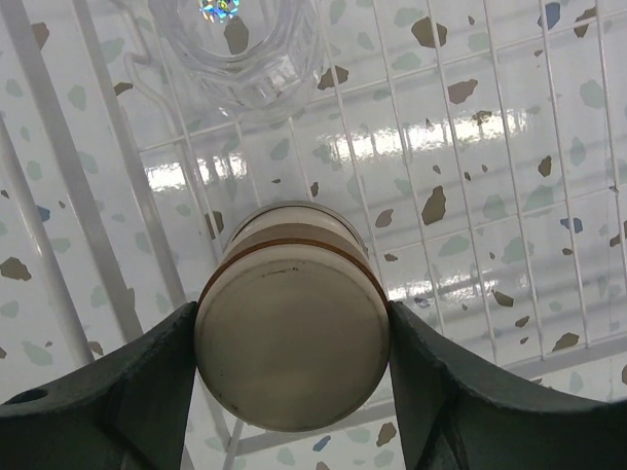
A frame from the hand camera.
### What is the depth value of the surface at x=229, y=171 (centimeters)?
24.7 centimeters

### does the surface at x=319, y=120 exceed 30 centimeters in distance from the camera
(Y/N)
N

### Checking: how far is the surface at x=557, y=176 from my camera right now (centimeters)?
24.9 centimeters

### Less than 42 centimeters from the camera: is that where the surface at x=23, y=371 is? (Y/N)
Y

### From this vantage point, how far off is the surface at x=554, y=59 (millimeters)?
237 millimeters

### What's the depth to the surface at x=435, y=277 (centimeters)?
26.0 centimeters

